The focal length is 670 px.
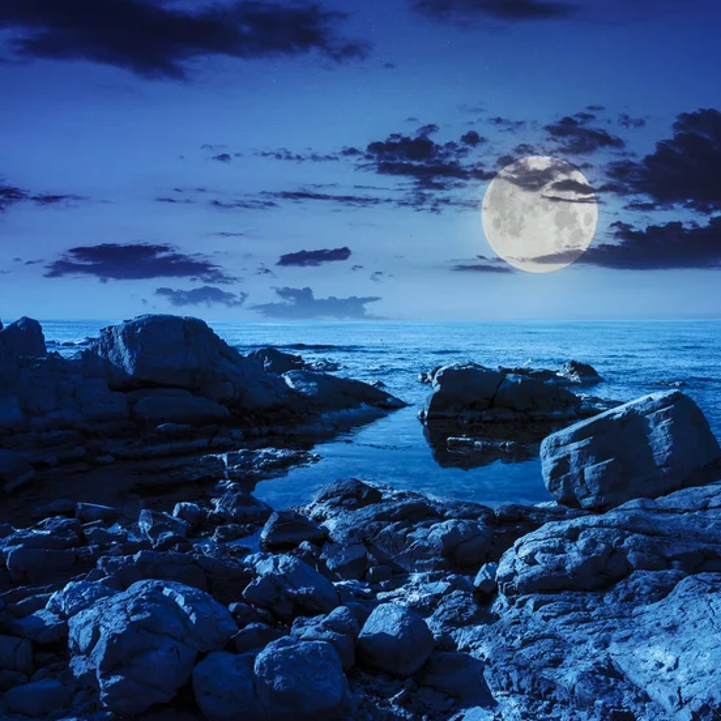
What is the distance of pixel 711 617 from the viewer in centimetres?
767

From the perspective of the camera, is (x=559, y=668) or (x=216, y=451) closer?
(x=559, y=668)

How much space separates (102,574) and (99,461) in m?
13.7

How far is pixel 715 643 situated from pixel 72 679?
703 centimetres

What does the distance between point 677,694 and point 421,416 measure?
2704 cm

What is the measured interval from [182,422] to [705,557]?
22.3m

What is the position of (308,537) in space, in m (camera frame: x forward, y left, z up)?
(14.38, 1.11, -3.82)

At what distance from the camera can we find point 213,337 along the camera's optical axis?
32.9 meters

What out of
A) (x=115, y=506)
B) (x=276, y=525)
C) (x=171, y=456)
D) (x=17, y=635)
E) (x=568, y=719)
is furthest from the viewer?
(x=171, y=456)

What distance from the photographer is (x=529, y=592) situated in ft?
31.9

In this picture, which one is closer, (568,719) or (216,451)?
(568,719)

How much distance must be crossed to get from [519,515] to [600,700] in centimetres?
800

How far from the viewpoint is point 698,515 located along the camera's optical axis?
11036 mm

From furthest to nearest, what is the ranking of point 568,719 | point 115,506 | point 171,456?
1. point 171,456
2. point 115,506
3. point 568,719

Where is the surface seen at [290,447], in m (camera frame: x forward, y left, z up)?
(26.64, 2.79, -3.48)

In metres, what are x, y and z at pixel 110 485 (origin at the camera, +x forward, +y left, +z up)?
(20.76, 7.80, -3.90)

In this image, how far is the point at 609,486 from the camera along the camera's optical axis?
50.3 ft

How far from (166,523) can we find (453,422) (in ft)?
63.7

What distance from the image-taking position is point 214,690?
688 cm

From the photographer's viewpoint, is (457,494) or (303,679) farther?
(457,494)

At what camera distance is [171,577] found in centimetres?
1030

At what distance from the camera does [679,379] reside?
52409 mm

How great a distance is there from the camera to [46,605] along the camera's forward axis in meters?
9.19
